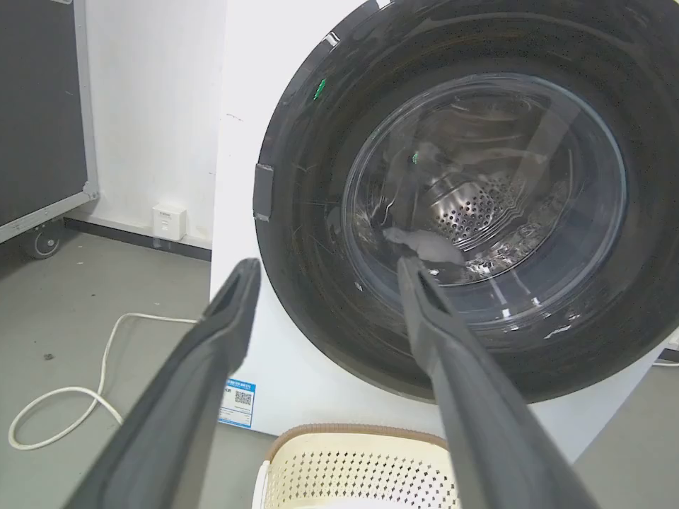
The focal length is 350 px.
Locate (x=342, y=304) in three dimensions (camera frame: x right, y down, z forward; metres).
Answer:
(0.003, 0.064, 0.441)

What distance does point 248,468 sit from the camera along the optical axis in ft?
1.906

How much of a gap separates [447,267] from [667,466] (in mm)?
770

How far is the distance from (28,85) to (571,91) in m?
1.055

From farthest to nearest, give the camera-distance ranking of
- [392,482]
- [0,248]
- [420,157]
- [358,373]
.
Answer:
1. [0,248]
2. [392,482]
3. [358,373]
4. [420,157]

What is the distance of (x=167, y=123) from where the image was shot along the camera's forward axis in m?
0.959

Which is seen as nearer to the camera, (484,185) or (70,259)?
(484,185)

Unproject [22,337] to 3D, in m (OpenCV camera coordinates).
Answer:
(-0.691, 0.182, 0.725)

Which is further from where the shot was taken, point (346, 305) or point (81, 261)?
point (81, 261)

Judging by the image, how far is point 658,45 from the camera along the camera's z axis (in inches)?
10.61

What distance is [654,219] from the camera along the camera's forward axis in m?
0.347

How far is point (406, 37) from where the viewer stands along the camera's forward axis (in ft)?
1.010

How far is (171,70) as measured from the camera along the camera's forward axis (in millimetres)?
896

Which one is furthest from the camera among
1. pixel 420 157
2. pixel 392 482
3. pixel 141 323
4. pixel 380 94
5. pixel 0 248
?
pixel 0 248

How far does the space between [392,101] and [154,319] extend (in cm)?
78.3

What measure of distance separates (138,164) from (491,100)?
101.6 cm

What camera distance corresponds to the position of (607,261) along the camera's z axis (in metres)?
0.384

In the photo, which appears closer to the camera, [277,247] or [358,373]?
[277,247]

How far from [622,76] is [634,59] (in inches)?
0.60

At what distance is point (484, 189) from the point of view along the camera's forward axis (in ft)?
1.379

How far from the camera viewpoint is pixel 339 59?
319 mm

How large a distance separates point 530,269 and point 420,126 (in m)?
0.231

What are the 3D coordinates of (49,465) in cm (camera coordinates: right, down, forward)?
(-45.2, 33.0, 51.9)
